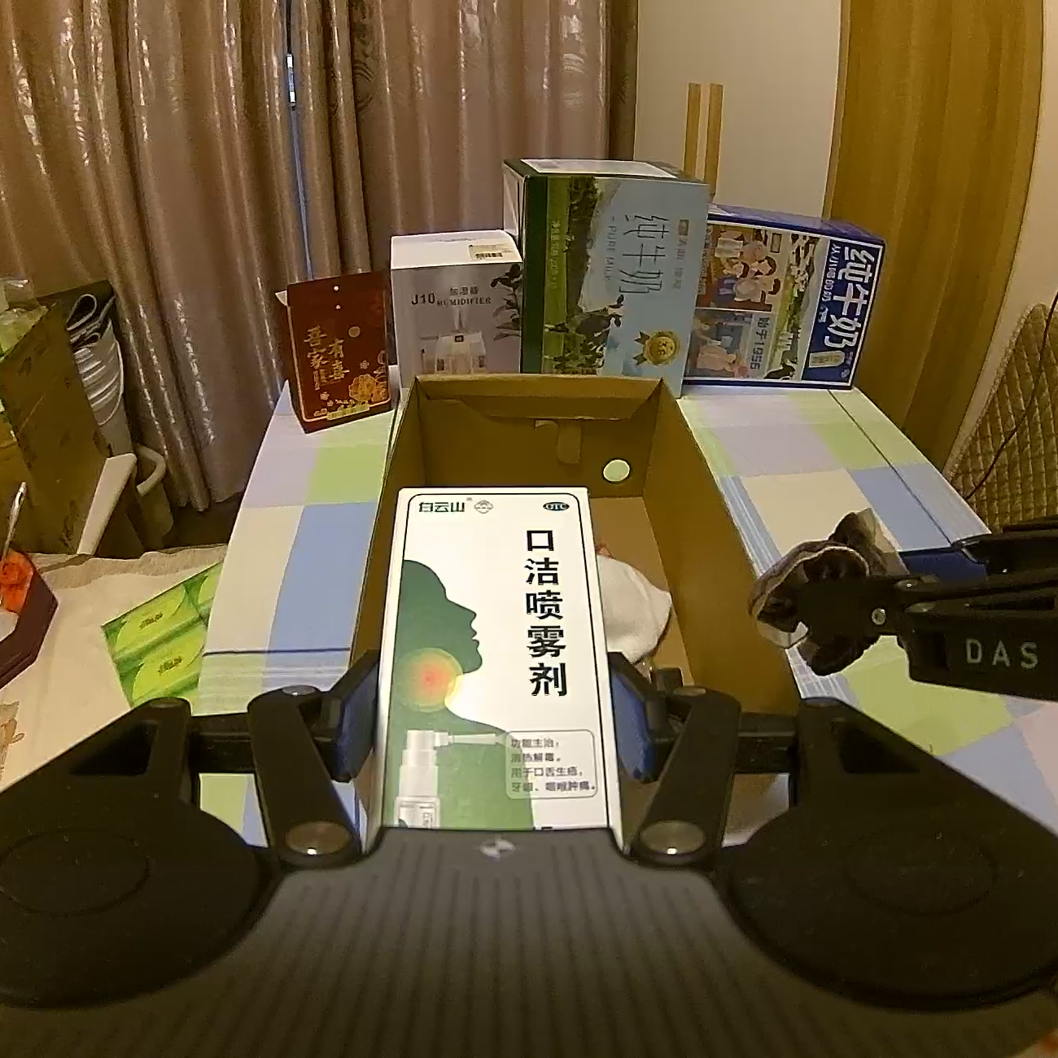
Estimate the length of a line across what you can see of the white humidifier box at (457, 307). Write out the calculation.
Actual size ≈ 13.1 cm
Edge pixels: (392, 312), (518, 304)
Size in the image = √((518 - 392)² + (312 - 304)²) = 126 px
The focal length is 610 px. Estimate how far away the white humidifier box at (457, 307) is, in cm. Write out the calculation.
Distance = focal length · actual size / size in the image = 610 · 13.1 / 126 = 63.4 cm
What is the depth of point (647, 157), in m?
1.239
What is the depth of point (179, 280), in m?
1.340
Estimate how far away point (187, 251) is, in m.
1.311
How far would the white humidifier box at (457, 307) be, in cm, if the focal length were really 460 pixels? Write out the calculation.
Distance = focal length · actual size / size in the image = 460 · 13.1 / 126 = 47.8 cm
